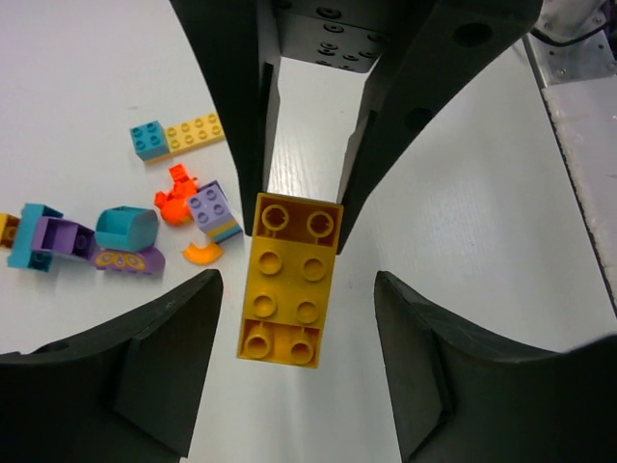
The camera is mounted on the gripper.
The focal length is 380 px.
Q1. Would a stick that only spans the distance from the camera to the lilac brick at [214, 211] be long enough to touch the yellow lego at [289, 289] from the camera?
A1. yes

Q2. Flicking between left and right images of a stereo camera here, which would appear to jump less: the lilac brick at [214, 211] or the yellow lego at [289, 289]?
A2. the lilac brick

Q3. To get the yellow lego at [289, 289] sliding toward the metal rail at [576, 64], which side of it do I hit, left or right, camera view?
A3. left

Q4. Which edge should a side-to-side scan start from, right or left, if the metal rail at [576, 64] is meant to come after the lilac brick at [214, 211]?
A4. left

